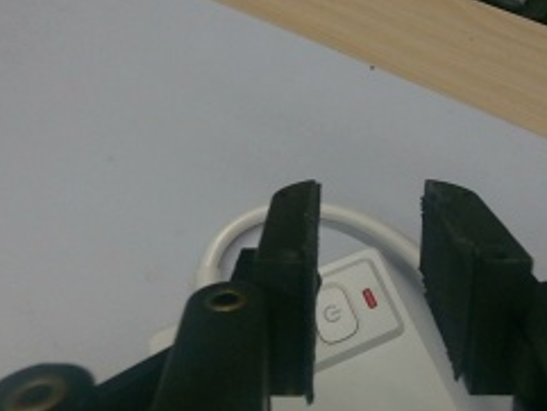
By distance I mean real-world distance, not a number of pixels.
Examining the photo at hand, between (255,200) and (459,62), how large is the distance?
0.145 metres

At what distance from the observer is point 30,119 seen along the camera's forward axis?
0.829 feet

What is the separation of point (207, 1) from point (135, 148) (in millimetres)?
102

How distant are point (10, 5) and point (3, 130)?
0.091 m

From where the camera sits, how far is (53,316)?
20.4 centimetres

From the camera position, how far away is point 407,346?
15.6 cm

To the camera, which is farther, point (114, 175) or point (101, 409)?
point (114, 175)

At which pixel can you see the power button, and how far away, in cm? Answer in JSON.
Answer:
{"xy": [337, 316], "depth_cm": 16.1}

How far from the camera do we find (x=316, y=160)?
223 mm

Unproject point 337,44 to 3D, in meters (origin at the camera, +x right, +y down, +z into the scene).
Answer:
(0.037, -0.092, 0.277)

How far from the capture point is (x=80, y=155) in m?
0.239

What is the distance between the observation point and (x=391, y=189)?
0.212 metres

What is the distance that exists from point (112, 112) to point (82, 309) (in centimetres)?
9.8

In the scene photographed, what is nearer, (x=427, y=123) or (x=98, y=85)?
(x=427, y=123)

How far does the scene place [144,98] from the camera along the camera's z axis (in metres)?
0.251

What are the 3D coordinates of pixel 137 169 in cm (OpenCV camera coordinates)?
(-6.1, -1.7, 23.2)

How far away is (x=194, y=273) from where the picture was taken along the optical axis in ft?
0.671

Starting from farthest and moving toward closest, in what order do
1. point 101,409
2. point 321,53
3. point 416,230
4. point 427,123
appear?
point 321,53 > point 427,123 > point 416,230 > point 101,409
